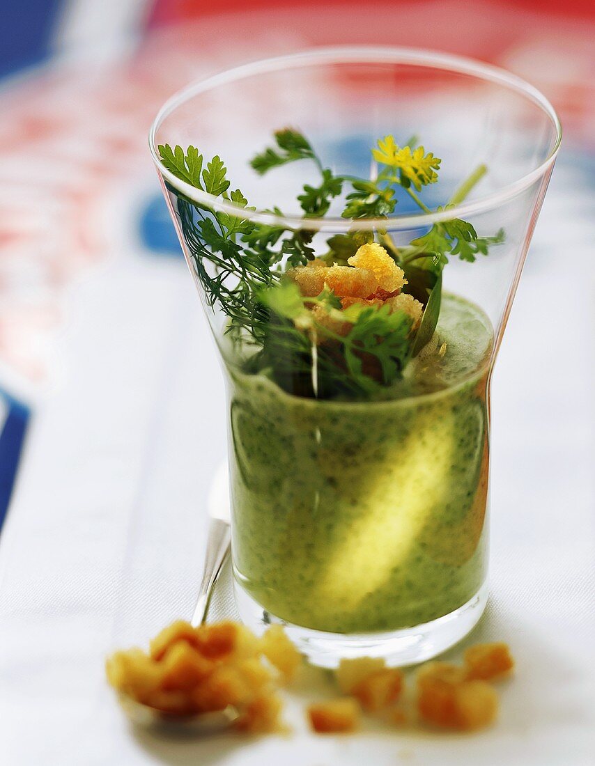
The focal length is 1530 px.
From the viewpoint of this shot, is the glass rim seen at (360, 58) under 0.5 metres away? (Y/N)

Y

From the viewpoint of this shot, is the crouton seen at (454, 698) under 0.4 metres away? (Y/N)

Y

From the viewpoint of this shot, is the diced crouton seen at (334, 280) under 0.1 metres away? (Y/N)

N

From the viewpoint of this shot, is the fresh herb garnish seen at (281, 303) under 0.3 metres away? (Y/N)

Y

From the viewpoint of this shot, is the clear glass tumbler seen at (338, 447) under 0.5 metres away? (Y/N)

Y

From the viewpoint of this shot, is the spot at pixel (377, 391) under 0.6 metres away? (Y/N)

Y

